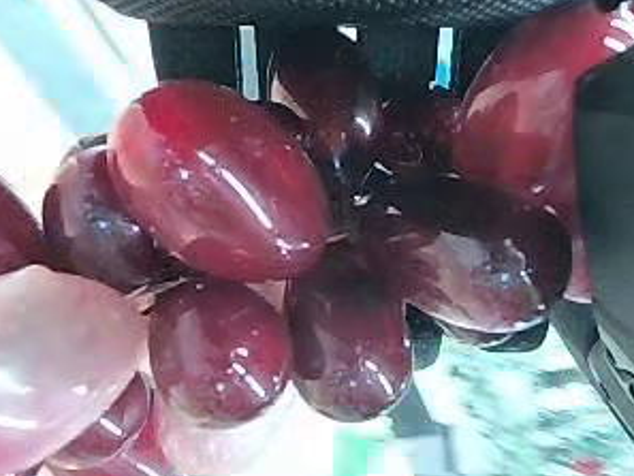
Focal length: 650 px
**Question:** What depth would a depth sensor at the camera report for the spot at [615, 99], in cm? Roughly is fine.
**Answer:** About 7 centimetres from the camera.

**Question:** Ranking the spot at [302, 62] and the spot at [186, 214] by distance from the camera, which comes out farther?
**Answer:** I think the spot at [302, 62].

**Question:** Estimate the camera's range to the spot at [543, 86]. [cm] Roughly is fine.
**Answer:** I'd say 9 centimetres.

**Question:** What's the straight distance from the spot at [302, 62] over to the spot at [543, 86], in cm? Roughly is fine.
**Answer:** 4 centimetres or so.

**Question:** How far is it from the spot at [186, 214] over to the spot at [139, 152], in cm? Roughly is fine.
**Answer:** About 1 centimetre, straight-line.

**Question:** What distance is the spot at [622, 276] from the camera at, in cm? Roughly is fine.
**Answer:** Approximately 8 centimetres.

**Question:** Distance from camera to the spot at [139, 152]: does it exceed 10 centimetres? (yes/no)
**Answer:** no

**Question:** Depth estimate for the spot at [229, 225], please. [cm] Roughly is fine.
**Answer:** Depth: 8 centimetres.

